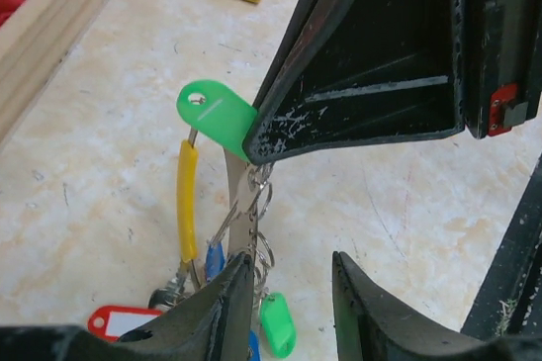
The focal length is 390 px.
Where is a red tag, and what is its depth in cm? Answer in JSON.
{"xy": [111, 320], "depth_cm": 23.3}
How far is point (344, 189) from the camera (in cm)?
34.0
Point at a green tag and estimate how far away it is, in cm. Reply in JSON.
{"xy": [208, 105], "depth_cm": 13.8}
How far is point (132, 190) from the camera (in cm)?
28.7
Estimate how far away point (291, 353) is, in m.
0.26
